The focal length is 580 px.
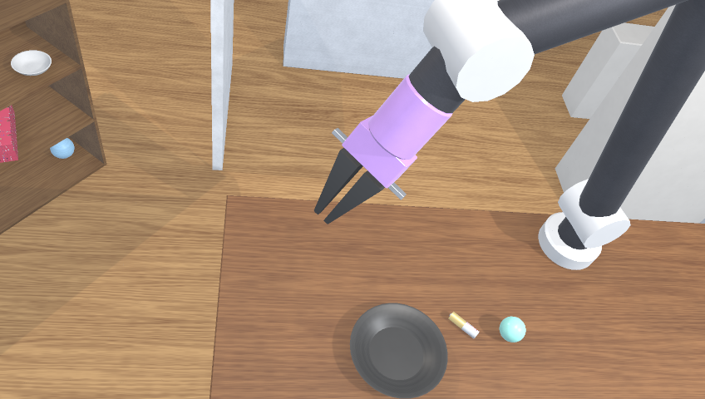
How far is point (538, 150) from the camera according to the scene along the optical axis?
229.6 centimetres

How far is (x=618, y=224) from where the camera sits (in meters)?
0.929

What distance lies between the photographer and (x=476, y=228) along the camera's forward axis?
1.040 m

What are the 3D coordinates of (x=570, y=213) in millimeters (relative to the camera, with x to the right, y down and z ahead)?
(366, 23, 967)

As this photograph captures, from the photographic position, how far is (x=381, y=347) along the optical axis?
0.861 m

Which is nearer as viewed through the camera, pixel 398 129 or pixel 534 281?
pixel 398 129

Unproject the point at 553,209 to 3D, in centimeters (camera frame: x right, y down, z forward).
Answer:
(73.7, 3.5, 211.5)

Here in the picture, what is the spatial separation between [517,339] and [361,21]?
1576 mm

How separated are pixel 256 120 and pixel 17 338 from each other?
1036mm

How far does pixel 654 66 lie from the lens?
0.687 m

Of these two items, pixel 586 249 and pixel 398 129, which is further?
pixel 586 249

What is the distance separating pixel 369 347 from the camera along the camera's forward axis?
2.810 ft

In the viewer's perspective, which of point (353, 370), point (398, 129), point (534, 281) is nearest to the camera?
point (398, 129)

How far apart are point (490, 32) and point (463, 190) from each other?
158.4 centimetres

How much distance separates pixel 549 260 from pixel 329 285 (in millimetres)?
403

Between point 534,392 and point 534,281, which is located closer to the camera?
point 534,392

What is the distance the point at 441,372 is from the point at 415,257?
0.687ft

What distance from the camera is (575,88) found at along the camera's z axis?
7.976 feet

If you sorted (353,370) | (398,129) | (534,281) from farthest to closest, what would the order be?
1. (534,281)
2. (353,370)
3. (398,129)

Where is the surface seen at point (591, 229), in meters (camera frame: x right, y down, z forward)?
(0.386, 0.048, 0.930)

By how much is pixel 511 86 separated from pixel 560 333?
516 millimetres

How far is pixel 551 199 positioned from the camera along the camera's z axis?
7.027 ft

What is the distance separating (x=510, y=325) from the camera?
0.887 meters
